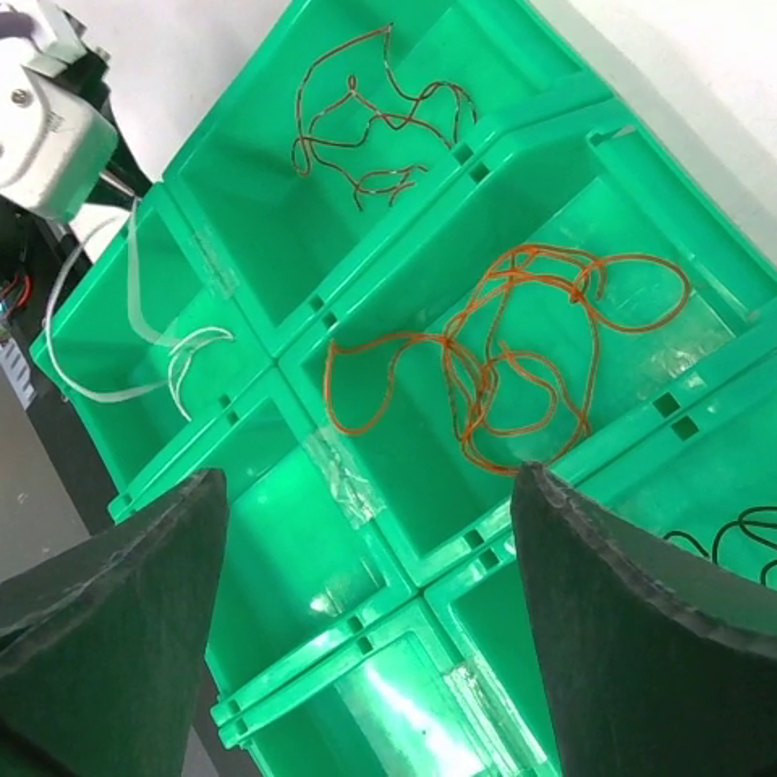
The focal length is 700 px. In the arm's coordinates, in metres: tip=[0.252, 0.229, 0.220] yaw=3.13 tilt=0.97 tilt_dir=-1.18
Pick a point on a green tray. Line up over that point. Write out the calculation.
Green tray: pixel (577, 185)
Spot straight below the gripper: (591, 423)
Error right in the picture: about -0.004 m
Error up in the picture: about 0.108 m
Picture right, in the arm's axes = (cos(yaw), sin(yaw)) = (cos(3.13), sin(3.13)) = (-1.000, 0.012)
Picture up, in the arm's axes = (-sin(yaw), cos(yaw)) = (-0.012, -1.000)
Move = error right * picture right + error up * picture up = -0.004 * (-1.000, 0.012) + 0.108 * (-0.012, -1.000) = (0.003, -0.108) m
New position = tip + move = (0.252, 0.229) + (0.003, -0.108) = (0.255, 0.121) m
Distance to move = sqrt(0.003^2 + (-0.108)^2) = 0.108 m
Lined up already (within 0.02 m)? 0.108 >= 0.02, so no
